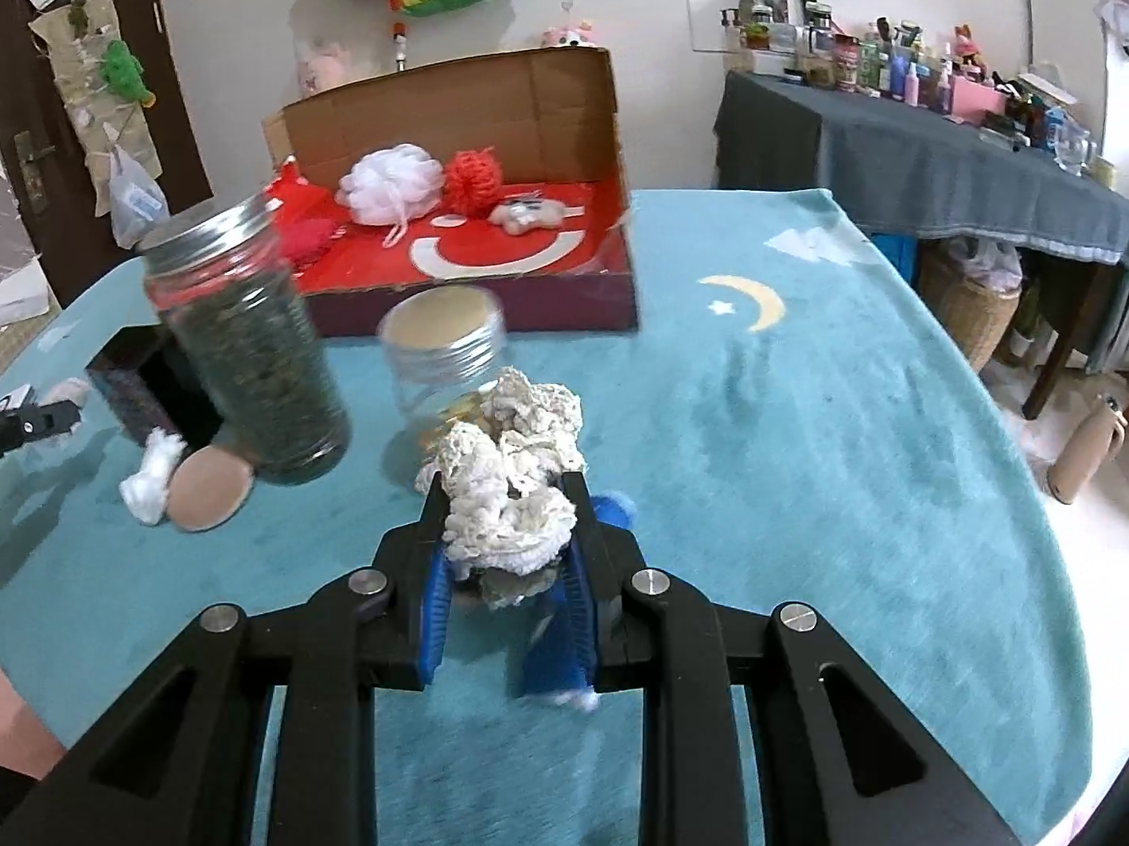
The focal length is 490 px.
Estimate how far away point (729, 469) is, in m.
0.183
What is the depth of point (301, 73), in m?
1.269
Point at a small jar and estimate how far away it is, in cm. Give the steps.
Position in the image: (441, 353)
Endpoints: (393, 378), (505, 348)
Apparent size = sqrt((505 - 393)**2 + (378 - 348)**2) = 116 px
Physical size ~ 3.8 cm
Distance from the camera = focal length * physical size / apparent size = 490 * 3.8 / 116 = 16.1 cm
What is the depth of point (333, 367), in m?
0.283
